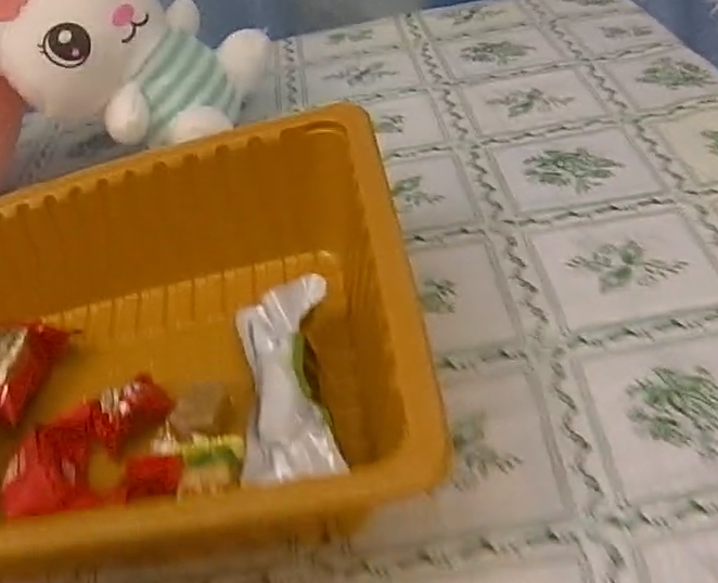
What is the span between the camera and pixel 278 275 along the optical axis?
396 mm

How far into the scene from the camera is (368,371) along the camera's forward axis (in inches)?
12.18

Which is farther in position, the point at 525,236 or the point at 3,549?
the point at 525,236

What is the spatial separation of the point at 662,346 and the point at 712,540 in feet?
0.311

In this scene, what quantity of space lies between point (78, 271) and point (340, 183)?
141 millimetres

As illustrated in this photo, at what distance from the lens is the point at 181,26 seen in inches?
20.02

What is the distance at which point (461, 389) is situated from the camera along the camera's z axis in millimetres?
327

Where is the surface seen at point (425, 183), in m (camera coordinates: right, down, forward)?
(0.037, -0.060, 0.445)

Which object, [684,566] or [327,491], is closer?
[327,491]

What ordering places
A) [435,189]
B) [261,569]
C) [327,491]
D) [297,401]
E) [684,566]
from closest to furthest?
[327,491]
[684,566]
[261,569]
[297,401]
[435,189]

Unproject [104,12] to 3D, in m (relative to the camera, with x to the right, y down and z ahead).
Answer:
(-0.149, -0.177, 0.462)

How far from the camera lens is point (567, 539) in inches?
10.48

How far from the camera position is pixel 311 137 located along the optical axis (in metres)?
0.375

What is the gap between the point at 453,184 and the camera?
0.440m

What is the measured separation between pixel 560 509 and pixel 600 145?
246mm

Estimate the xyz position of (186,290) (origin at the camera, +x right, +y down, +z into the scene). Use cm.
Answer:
(-8.6, -0.1, 40.3)

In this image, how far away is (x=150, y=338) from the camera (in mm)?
384

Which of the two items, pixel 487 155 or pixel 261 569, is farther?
pixel 487 155

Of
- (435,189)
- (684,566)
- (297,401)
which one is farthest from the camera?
(435,189)

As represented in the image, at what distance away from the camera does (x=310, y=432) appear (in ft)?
0.936

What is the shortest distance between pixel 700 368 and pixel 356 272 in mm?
149

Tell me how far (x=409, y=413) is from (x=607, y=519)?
0.088 m

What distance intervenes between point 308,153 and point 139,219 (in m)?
0.089
